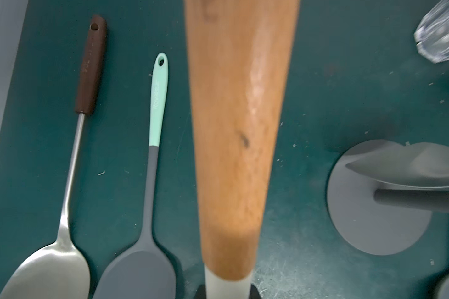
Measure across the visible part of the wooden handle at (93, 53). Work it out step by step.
Real span ≈ 11.5 cm
Opposite edges: (83, 113), (100, 16)
Span in pixels = sqrt((100 - 83)^2 + (113 - 16)^2) = 98 px
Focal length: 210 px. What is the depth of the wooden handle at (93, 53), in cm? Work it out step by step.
Depth = focal length * real span / span in pixels = 210 * 11.5 / 98 = 24.6 cm
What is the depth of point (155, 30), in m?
0.277
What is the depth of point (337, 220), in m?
0.270
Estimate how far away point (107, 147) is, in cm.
26.9
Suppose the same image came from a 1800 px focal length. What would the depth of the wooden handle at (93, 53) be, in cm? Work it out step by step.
Depth = focal length * real span / span in pixels = 1800 * 11.5 / 98 = 211.2 cm
